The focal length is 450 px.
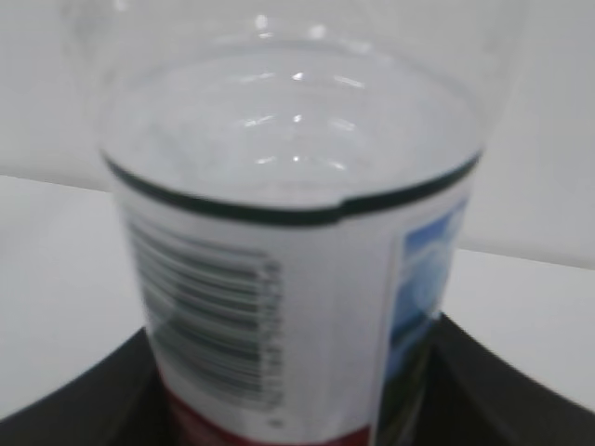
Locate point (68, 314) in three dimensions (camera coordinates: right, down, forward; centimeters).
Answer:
(-17.1, 8.0, 34.1)

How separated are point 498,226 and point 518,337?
12.1cm

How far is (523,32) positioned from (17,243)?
452 mm

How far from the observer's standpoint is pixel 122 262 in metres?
0.40

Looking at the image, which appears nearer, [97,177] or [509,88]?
[509,88]

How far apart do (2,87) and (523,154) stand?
1.652 feet

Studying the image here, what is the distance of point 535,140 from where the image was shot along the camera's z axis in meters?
0.38

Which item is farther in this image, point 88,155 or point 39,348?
point 88,155

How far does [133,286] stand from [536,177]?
35.1cm

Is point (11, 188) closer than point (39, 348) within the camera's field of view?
No

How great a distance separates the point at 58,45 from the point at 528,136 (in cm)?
42.6

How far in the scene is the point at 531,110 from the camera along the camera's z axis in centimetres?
36.9

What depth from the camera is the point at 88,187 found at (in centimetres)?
50.9

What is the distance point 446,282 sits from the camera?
378 millimetres

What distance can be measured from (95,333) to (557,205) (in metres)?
0.39

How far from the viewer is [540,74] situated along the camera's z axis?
0.35m

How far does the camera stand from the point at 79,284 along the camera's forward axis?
369 mm

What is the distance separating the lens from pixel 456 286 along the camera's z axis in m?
0.38

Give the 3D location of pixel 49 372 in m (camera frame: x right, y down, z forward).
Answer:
(-0.161, 0.107, 0.297)

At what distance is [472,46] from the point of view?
333 millimetres

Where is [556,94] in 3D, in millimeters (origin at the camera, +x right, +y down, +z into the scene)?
(200, -87, 359)
